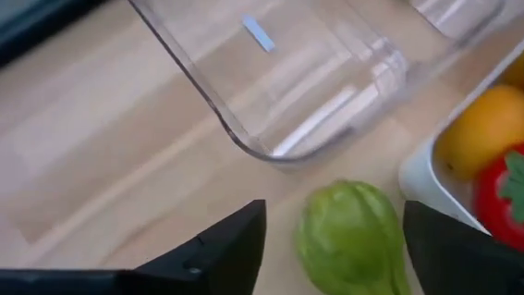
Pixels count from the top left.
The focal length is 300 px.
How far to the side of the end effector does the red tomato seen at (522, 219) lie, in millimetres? right: 99 millimetres
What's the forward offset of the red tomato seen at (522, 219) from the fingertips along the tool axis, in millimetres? about 30 millimetres
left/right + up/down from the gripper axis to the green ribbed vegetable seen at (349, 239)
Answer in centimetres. right: 2.0 centimetres; down: 4.9 centimetres
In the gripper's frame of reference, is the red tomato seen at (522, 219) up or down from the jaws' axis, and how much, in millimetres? down: 20 millimetres
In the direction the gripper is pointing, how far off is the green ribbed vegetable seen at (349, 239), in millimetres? about 57 millimetres
